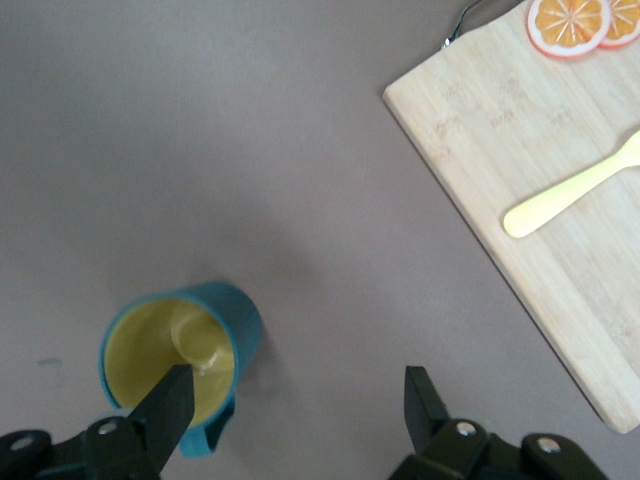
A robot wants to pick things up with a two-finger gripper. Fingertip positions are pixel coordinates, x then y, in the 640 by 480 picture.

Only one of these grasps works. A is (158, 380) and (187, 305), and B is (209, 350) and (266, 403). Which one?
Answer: B

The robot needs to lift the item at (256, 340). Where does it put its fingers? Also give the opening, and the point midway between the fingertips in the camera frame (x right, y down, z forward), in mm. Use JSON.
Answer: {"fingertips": [[150, 406], [196, 279]], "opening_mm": 89, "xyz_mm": [-98, 65, 252]}

